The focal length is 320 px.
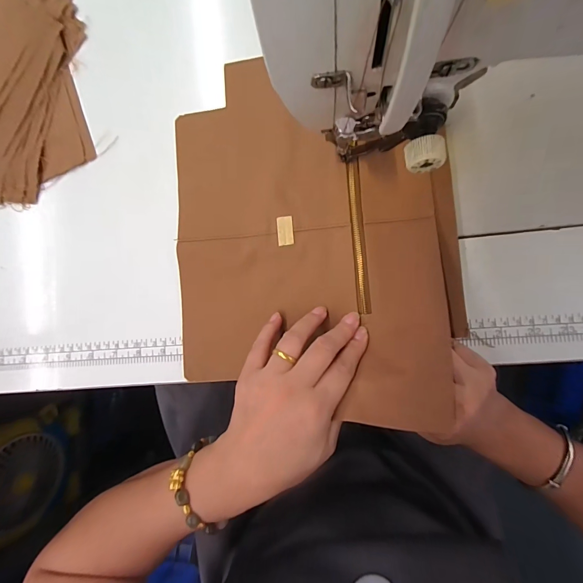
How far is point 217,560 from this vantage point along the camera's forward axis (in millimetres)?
395

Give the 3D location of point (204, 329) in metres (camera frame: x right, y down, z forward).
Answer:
(-0.085, 0.037, 0.311)

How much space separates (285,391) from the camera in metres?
0.233

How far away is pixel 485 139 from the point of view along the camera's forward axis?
28.7 cm

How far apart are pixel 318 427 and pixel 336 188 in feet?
0.680

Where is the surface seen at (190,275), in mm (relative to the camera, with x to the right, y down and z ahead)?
(-97, -15, 310)

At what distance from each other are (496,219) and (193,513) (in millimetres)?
346

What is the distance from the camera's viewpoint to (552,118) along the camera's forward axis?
0.280 meters

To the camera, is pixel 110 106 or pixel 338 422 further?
pixel 110 106

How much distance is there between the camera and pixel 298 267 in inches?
11.90

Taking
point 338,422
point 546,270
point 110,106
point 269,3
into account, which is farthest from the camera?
point 110,106

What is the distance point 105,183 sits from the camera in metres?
0.347

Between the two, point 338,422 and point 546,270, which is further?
point 546,270

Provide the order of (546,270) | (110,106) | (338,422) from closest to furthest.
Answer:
(338,422) → (546,270) → (110,106)

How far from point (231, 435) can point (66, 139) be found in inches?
13.63

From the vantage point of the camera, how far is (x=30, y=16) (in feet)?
1.100

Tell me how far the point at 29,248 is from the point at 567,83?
0.548 metres

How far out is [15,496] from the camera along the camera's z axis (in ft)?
2.126

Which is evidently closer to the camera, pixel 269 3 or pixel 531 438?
pixel 269 3

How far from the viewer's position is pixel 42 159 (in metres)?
0.340

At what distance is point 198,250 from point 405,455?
366 millimetres

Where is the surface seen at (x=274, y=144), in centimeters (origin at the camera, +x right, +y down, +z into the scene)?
(-1.6, -14.6, 31.8)

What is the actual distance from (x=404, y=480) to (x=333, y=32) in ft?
1.424
